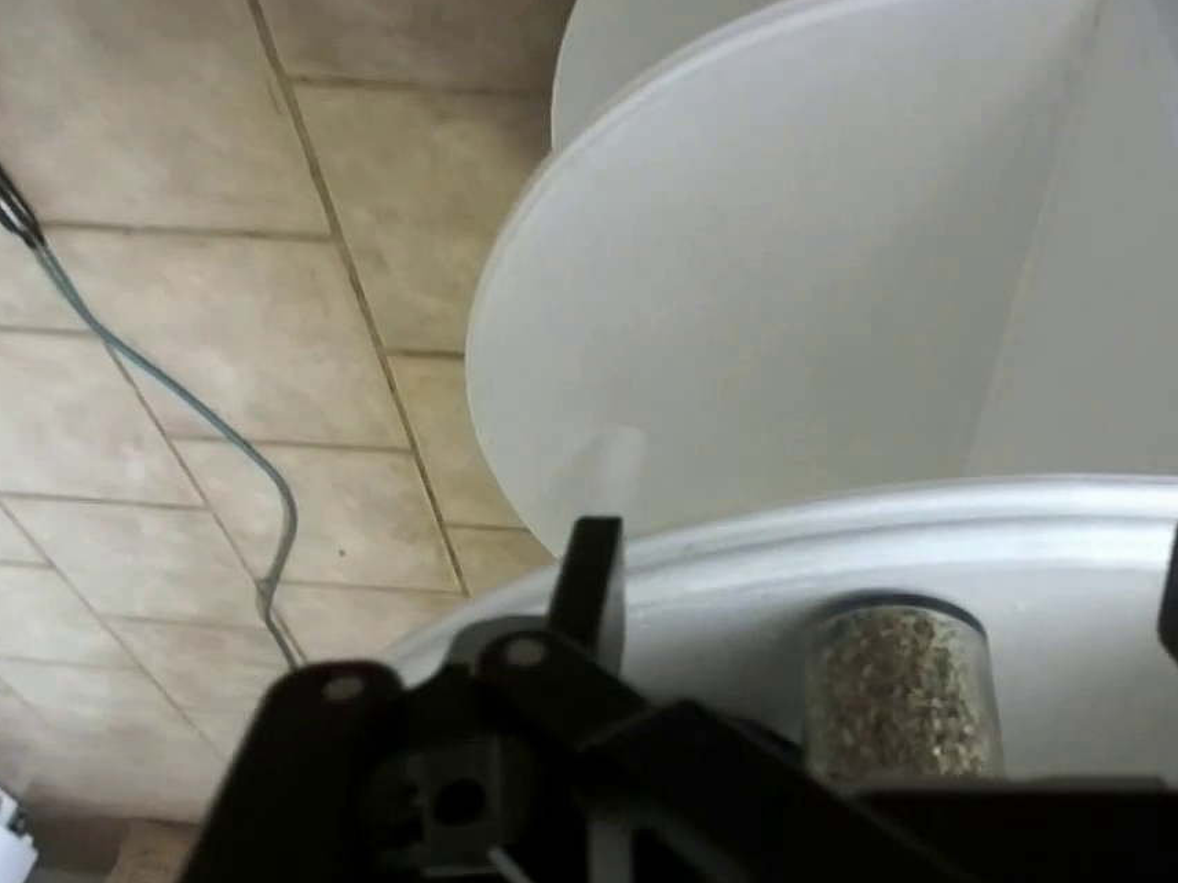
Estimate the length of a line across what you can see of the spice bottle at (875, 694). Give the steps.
Actual span ≈ 4.3 cm
Edge pixels: (804, 700), (991, 685)
Span in the image = √((991 - 804)² + (700 - 685)²) = 188 px
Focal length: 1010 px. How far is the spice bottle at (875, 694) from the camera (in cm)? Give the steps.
Depth = focal length × actual span / span in the image = 1010 × 4.3 / 188 = 23.1 cm
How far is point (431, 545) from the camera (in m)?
1.380
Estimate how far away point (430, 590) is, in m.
1.471
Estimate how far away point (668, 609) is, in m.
0.249
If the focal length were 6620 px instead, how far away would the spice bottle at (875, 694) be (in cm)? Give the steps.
Depth = focal length × actual span / span in the image = 6620 × 4.3 / 188 = 151.4 cm
